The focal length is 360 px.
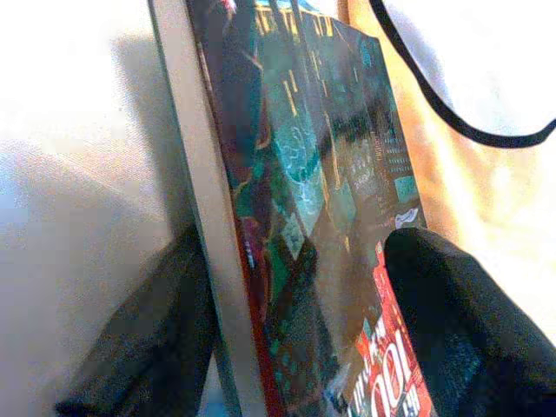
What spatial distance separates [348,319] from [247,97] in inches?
2.87

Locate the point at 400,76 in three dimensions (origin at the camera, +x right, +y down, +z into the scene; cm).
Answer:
(6.3, -7.0, 18.3)

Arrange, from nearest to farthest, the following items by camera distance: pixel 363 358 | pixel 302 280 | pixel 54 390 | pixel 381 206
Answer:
1. pixel 54 390
2. pixel 302 280
3. pixel 363 358
4. pixel 381 206

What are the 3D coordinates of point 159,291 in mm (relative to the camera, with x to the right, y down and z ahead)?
(-23, 16, 67)

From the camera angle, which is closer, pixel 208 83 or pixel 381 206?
pixel 208 83

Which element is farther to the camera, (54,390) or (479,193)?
(479,193)

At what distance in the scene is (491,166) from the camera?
18.7 cm

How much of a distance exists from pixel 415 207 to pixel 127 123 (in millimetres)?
161

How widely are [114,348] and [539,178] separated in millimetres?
216

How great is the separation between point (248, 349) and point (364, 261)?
65 millimetres

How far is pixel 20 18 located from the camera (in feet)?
0.23

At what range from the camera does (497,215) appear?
192 mm

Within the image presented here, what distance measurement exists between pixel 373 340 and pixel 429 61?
142 mm

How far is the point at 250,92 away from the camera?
78 millimetres

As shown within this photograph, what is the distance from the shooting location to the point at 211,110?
0.227 feet

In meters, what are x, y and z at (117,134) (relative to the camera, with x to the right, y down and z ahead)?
(-0.038, -0.018, 0.083)

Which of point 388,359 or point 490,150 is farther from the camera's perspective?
point 490,150

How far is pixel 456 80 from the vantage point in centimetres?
17.9

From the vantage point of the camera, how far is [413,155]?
192 millimetres

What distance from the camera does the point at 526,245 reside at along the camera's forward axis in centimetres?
19.7

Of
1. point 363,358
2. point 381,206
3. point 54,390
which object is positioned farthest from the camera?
point 381,206

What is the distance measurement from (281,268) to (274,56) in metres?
0.05

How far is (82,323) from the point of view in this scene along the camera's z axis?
0.07 meters
